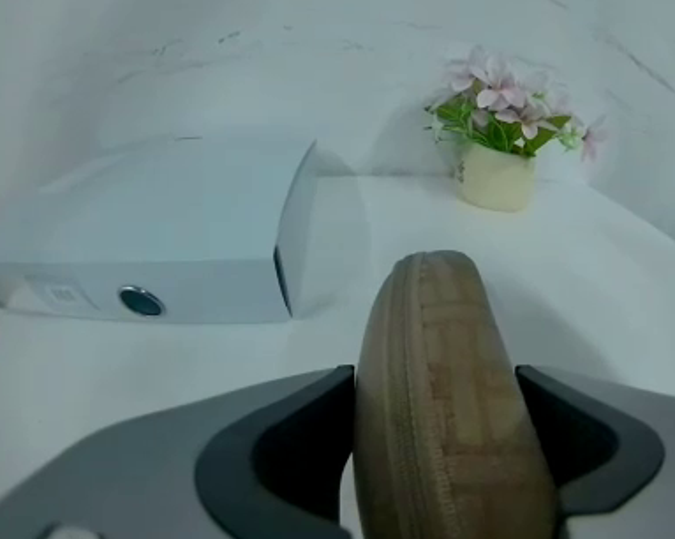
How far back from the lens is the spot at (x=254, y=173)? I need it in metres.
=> around 0.208 m
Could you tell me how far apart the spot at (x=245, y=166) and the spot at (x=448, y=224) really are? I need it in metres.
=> around 0.207 m
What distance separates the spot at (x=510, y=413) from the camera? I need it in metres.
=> around 0.060 m
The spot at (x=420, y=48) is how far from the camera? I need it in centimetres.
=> around 26.0 cm
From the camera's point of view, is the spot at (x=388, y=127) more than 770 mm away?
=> no
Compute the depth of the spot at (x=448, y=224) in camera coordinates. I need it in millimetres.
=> around 268 mm
